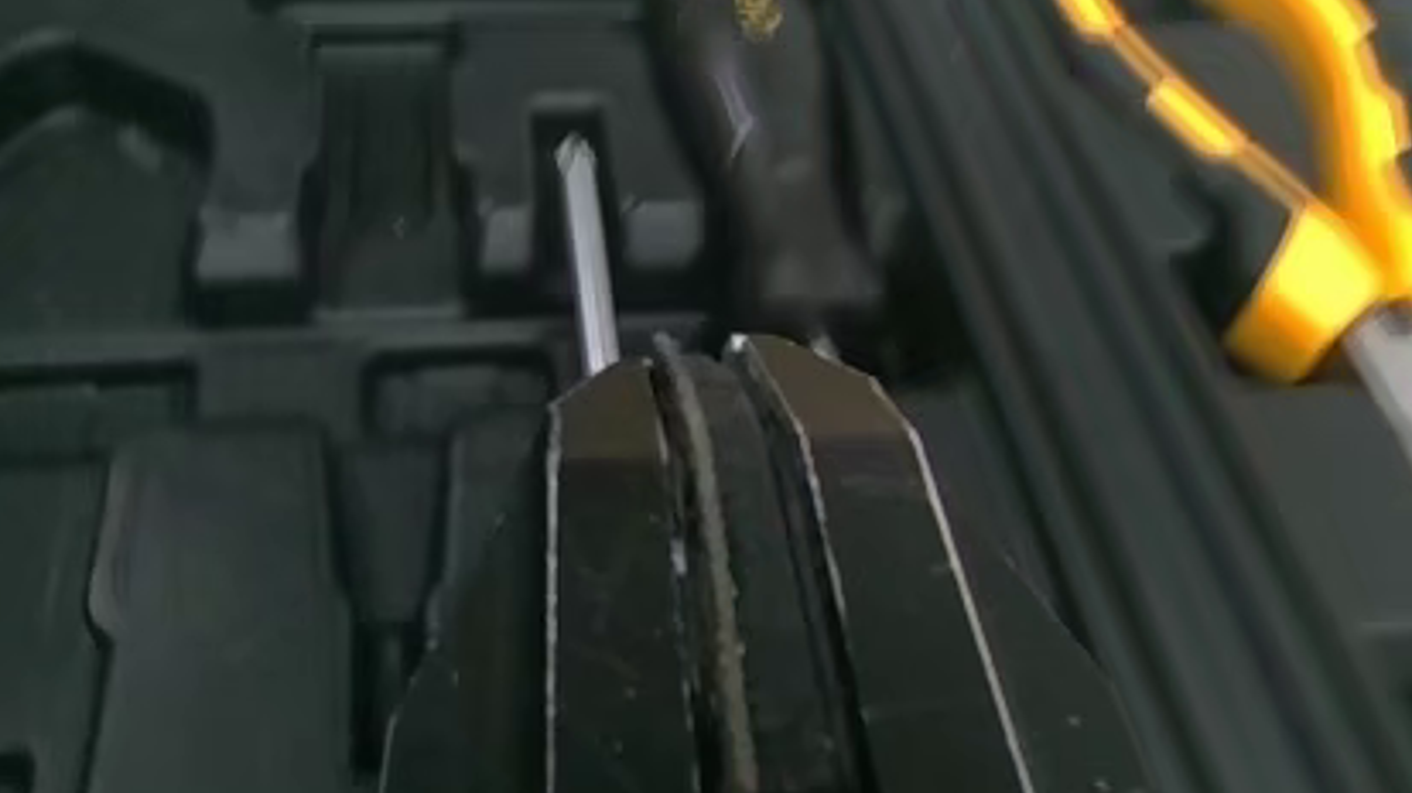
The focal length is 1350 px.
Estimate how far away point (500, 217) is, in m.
0.18
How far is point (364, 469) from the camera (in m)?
0.16
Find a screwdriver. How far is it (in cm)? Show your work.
Pixel: (733, 15)
Edges: (697, 155), (830, 108)
Apparent size = √((830 - 697)² + (155 - 108)²) = 141 px
Physical size ≈ 2.1 cm
Depth = focal length × physical size / apparent size = 1350 × 2.1 / 141 = 20.1 cm
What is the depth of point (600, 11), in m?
0.23
